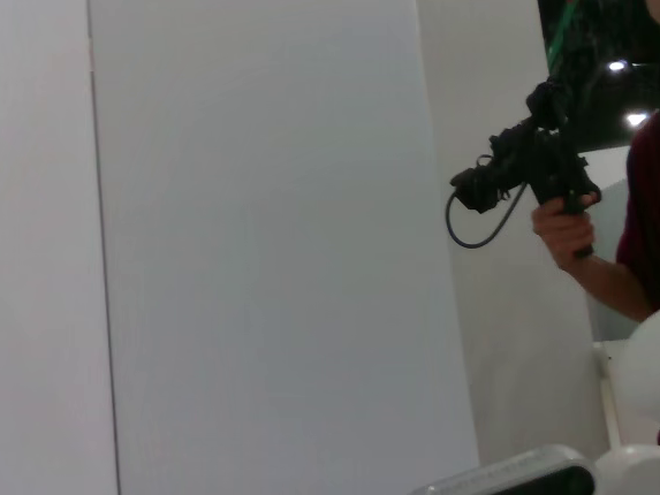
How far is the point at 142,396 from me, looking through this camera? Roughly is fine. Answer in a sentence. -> The point at 142,396 has a depth from the camera of 76 cm.
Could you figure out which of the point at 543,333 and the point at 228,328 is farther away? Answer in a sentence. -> As for the point at 543,333 and the point at 228,328, the farther away is the point at 543,333.
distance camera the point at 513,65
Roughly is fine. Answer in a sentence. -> The point at 513,65 appears at a camera distance of 190 cm.
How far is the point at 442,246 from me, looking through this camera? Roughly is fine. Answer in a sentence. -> The range from the camera to the point at 442,246 is 76 cm.
